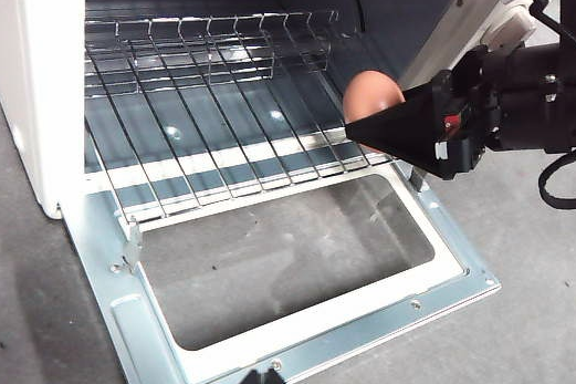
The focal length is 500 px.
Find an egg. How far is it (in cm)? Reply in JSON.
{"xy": [373, 95], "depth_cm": 37.3}
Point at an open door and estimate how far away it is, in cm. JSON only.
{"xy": [289, 349], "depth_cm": 34.6}
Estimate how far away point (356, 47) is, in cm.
47.2
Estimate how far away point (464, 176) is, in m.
0.526
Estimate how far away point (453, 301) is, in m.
0.415
